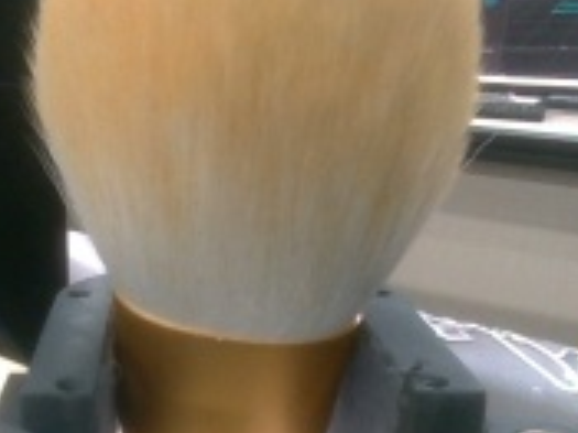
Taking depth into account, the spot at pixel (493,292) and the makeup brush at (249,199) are 1.578 m apart.
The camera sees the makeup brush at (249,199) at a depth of 0.072 m.
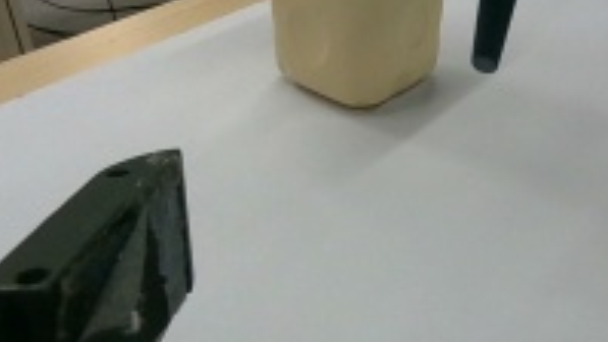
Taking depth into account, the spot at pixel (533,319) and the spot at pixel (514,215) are 0.065 m apart.
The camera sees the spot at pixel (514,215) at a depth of 0.309 m.
